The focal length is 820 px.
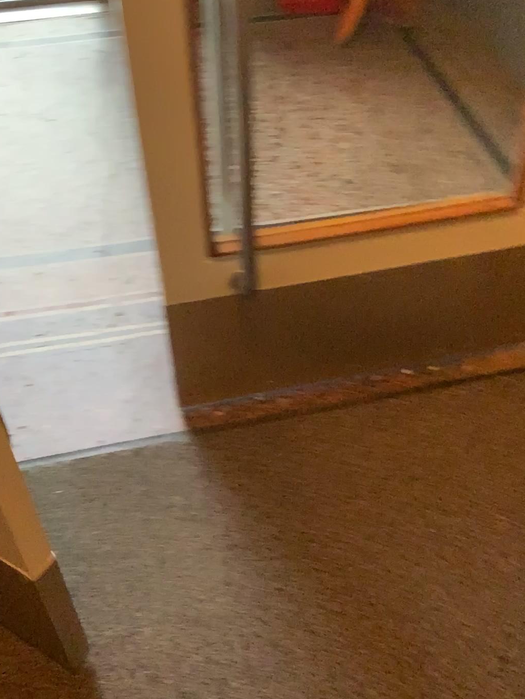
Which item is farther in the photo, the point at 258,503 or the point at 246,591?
the point at 258,503

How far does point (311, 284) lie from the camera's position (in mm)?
1666

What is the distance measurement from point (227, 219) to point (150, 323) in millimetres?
360

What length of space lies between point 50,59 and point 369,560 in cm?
245

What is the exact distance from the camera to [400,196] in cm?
245

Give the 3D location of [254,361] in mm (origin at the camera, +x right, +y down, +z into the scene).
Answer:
(-18, 27, 1816)

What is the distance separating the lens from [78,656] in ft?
4.49

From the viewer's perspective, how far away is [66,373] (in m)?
1.92

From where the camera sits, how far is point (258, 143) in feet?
8.74

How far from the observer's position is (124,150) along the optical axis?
2679 millimetres

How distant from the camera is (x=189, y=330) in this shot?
169cm

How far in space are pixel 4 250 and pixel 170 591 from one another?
119 centimetres

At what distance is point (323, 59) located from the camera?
10.3ft

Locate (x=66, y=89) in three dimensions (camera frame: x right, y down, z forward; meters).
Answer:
(-0.70, -0.93, 3.00)

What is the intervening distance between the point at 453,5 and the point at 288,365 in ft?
6.63

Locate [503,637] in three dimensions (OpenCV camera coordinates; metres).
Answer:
(0.43, 0.51, 1.41)

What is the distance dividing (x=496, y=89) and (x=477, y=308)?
131cm

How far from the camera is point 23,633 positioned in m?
1.35

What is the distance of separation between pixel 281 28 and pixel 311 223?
2.02 meters
